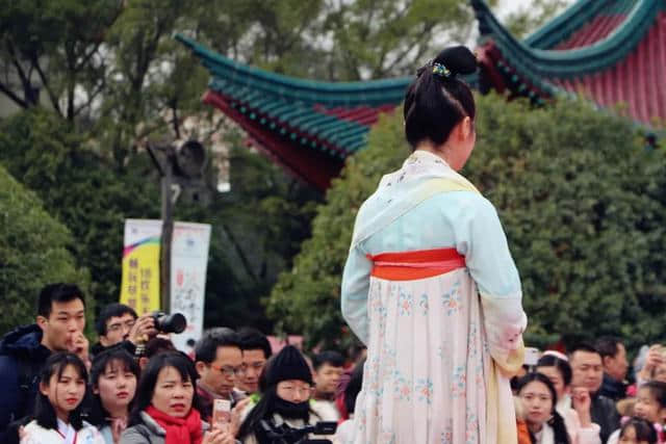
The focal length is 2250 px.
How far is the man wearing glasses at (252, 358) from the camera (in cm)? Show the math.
Endpoints: (251, 327), (251, 397)
Real size ~ 35.3 cm
Size in the image = 397 - 327 = 70 px
Distance from the camera = focal length * real size / size in the image = 2250 * 35.3 / 70 = 1134.6 cm
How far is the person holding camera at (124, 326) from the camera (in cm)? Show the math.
Endpoints: (97, 329), (156, 329)
Real size ~ 31.0 cm
Size in the image = 156 - 97 = 59 px
Distance from the camera = focal length * real size / size in the image = 2250 * 31.0 / 59 = 1182.2 cm
